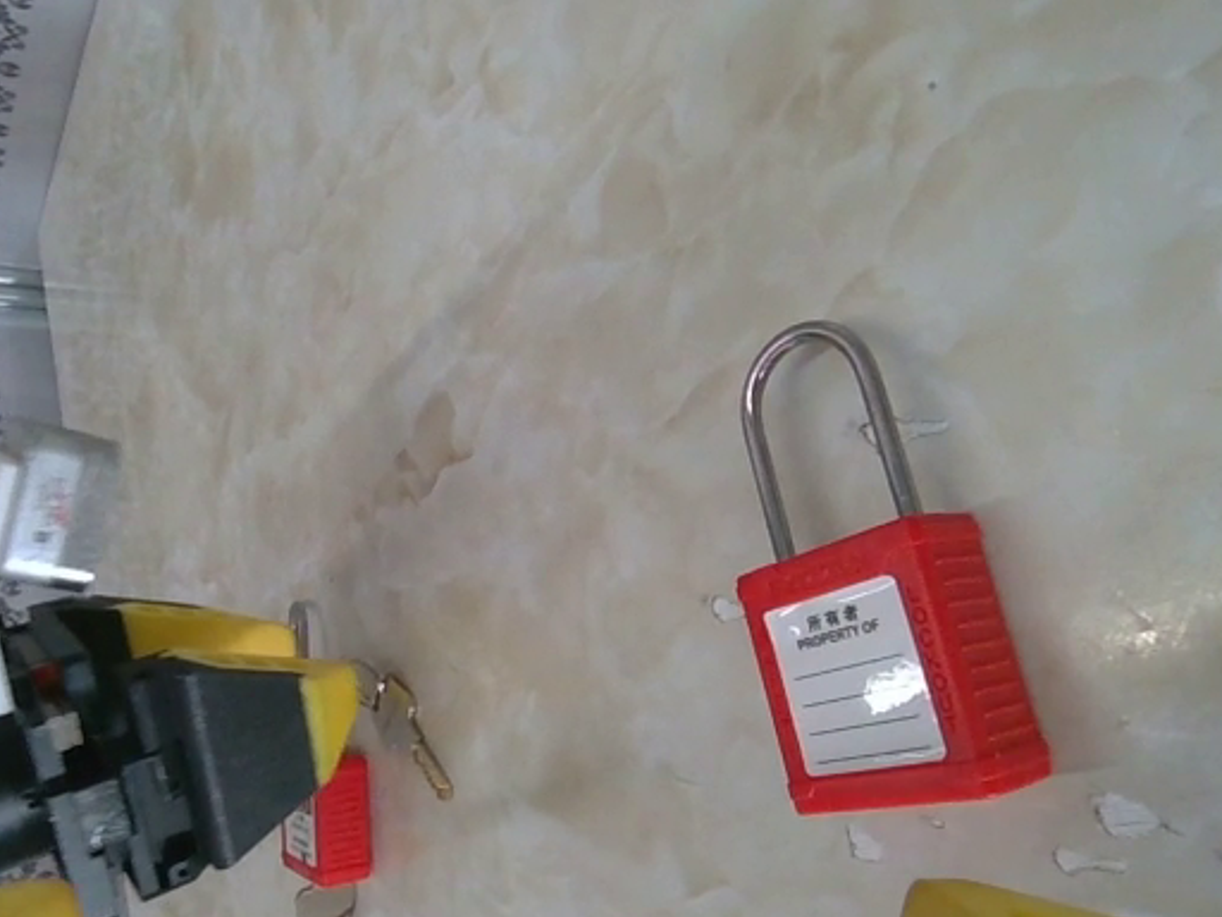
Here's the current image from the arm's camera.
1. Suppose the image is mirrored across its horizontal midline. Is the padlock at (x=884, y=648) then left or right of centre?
Right.
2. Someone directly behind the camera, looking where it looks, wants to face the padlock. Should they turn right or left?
Right.
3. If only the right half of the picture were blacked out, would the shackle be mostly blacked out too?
Yes.
